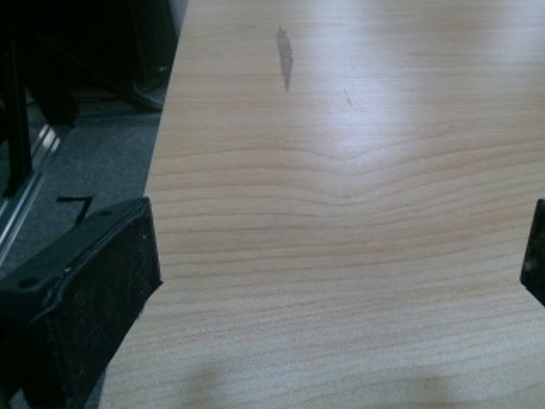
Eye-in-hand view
Operator: Point (268, 258) and point (276, 345): which is further from the camera? Answer in a sentence.
Robot: Point (268, 258) is the more distant one.
Operator: Point (482, 392) and point (183, 113): which is further from the camera? Answer in a sentence.
Robot: Point (183, 113) is the more distant one.
Operator: Point (285, 246) and point (212, 341): which is further from the camera? Answer in a sentence.
Robot: Point (285, 246) is the more distant one.
Operator: Tell me the distance from the viewpoint to point (304, 196). Tell me briefly.
Robot: Around 0.198 m.
